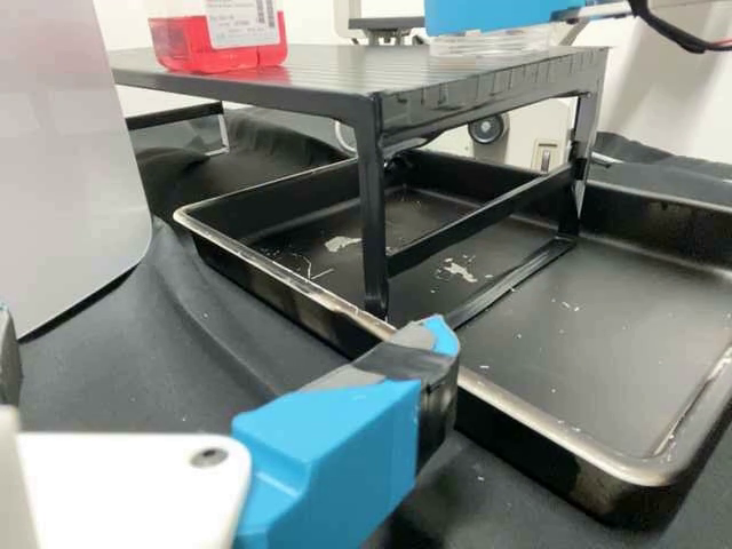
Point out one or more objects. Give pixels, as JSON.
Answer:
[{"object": "petri dish", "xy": [502, 46]}]

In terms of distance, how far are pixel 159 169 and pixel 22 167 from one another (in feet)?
1.029

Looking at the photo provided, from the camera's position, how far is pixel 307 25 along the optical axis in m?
0.887

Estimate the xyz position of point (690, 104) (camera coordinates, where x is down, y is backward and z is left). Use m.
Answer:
(-0.204, -0.615, -0.387)

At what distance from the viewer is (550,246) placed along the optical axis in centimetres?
41.1

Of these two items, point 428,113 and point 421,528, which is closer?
point 421,528

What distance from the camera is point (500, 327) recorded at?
318 mm

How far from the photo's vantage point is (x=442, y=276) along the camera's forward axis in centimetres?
38.0

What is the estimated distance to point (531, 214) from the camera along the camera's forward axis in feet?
1.505

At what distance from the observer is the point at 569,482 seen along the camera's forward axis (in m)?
0.193

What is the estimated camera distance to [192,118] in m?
0.734

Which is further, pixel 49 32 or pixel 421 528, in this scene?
pixel 49 32

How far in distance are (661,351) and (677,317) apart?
0.041m

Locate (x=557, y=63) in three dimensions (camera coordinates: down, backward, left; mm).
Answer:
(-129, -313, -117)

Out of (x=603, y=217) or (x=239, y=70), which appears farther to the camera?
(x=603, y=217)

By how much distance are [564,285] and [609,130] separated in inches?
16.82

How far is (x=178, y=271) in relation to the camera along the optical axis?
1.206 ft

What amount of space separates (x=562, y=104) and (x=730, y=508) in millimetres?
419
